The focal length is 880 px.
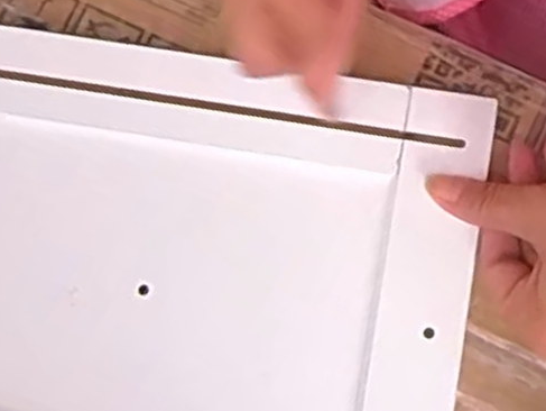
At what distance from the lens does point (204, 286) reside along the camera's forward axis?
40.5 centimetres

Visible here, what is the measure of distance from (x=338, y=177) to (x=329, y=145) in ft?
0.050

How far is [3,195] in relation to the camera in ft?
1.372

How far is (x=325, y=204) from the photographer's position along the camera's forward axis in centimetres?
39.8

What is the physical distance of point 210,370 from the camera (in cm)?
40.4

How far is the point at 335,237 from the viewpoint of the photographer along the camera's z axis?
39.7 cm

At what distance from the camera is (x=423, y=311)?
0.385m

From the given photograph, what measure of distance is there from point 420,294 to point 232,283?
0.085m

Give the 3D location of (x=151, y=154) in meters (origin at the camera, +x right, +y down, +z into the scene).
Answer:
(-0.054, -0.024, 0.407)

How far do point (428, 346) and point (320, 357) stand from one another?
4.9 cm

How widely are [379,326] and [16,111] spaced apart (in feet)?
0.639

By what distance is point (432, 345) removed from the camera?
15.02 inches

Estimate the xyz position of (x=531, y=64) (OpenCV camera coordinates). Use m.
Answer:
(0.171, -0.093, 0.560)

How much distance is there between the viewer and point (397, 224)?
39.0 centimetres

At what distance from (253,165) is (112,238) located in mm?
72

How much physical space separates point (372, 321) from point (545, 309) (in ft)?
0.267

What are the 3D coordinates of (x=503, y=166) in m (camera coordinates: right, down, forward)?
(0.104, -0.017, 0.386)

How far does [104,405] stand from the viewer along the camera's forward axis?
0.408m
